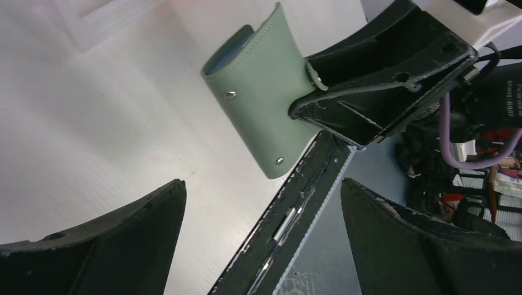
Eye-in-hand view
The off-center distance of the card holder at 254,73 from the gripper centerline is 0.4 centimetres to the left.
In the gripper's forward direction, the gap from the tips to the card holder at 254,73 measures 5.8 centimetres.
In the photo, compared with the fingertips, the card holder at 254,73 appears higher.
